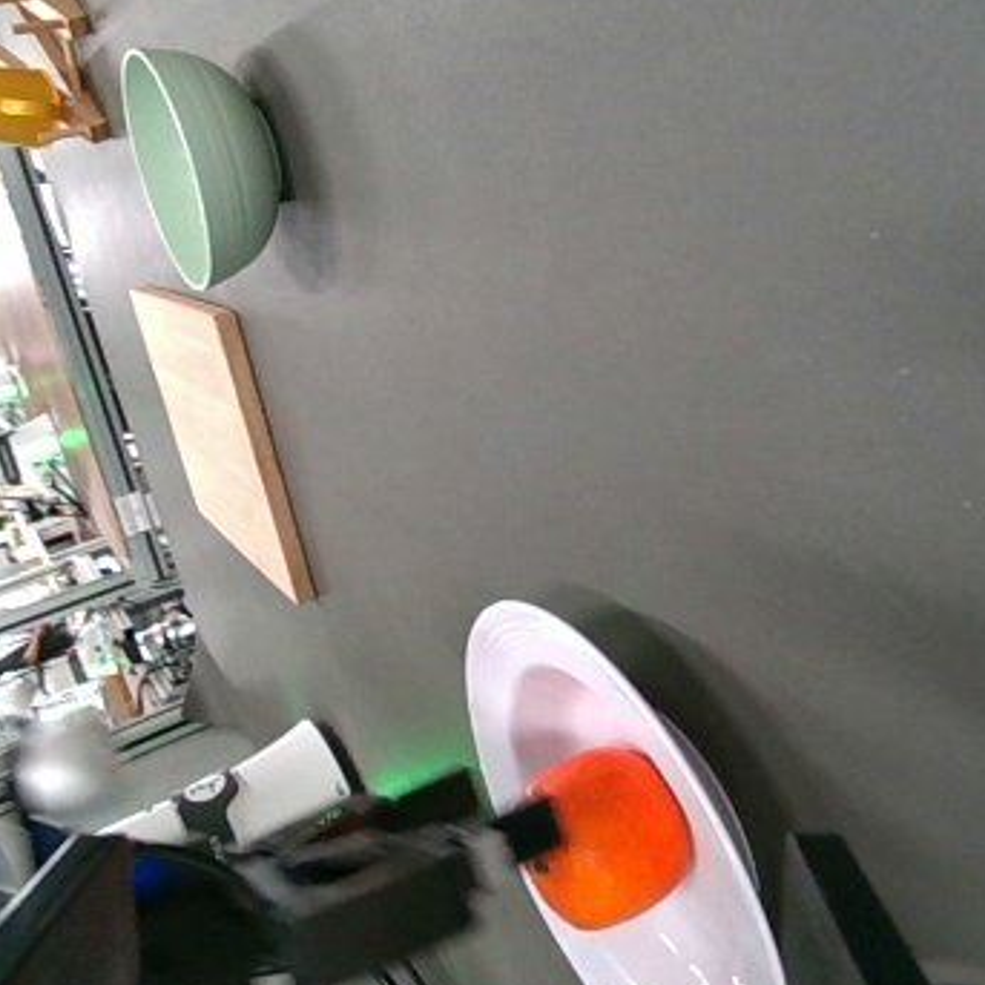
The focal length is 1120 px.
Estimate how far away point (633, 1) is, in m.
0.310
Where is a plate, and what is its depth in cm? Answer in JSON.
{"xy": [684, 977], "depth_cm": 46.2}
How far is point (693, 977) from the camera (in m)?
0.457
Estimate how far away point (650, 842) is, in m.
0.424
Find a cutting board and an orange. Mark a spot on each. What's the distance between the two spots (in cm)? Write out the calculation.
Cutting board: pixel (193, 337), depth ~ 89.4 cm
Orange: pixel (621, 860), depth ~ 42.2 cm
Offset across the image ~ 39.4 cm
Depth offset = 89.4 - 42.2 = 47.2 cm
Distance = sqrt(offset across the image**2 + depth offset**2) = sqrt(39.4**2 + 47.2**2) = 61.5 cm
